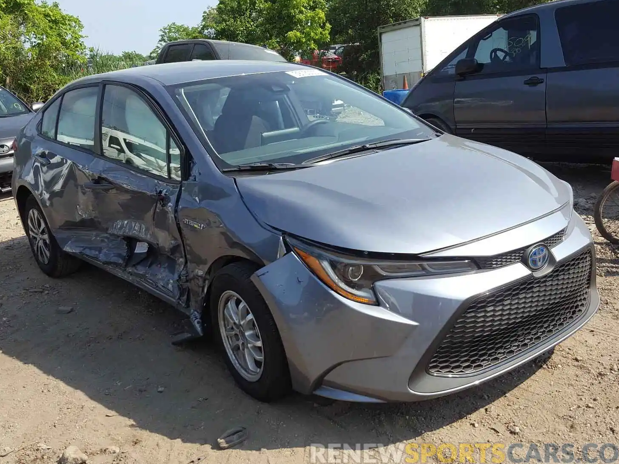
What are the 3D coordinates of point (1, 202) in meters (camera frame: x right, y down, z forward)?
(-4.27, -0.41, 8.87)

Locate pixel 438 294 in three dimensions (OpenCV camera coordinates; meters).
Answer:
(0.52, 0.26, 2.57)

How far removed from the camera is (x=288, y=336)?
9.25 ft

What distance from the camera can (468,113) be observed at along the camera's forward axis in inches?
279

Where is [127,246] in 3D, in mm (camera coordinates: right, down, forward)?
(-1192, 93, 4177)

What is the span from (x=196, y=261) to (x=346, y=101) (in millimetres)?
1572

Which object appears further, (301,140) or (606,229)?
(606,229)

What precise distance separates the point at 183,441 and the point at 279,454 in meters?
0.50

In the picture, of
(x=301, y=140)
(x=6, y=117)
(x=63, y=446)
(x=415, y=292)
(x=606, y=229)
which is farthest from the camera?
(x=6, y=117)

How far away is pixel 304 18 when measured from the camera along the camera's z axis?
92.5 ft

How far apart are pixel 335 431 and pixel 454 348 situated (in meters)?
0.71

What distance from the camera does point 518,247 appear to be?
2717 mm

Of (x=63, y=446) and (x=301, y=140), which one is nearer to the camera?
(x=63, y=446)

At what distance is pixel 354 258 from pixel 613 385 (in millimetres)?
1504

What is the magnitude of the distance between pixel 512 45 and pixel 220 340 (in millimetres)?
4943

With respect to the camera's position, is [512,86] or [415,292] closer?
[415,292]

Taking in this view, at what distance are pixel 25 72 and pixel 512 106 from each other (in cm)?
1877

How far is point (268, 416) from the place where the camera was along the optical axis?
3101 mm

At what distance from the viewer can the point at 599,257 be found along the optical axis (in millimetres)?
4654

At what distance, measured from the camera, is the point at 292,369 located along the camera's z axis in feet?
9.50

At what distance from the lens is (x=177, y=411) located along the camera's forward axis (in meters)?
3.27

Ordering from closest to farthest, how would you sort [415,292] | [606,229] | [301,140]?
[415,292] → [301,140] → [606,229]

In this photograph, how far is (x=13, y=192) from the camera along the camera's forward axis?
18.8 ft
